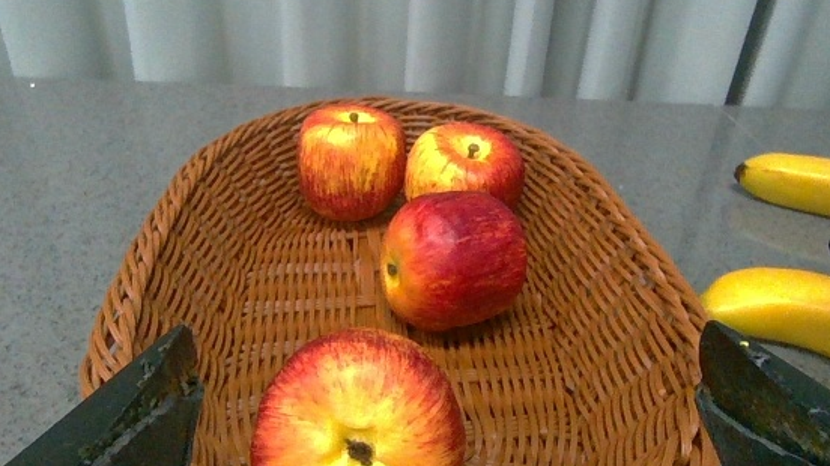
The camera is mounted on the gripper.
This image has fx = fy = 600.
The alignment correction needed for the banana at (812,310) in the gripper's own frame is 21.3 centimeters right and 13.0 centimeters down.
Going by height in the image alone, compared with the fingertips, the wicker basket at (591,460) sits lower.
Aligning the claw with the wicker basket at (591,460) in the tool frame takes 7.3 centimeters right and 13.4 centimeters down.
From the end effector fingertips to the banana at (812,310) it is 29.7 centimeters.
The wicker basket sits 23.3 centimeters from the camera.
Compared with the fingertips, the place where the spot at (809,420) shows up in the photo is lower.
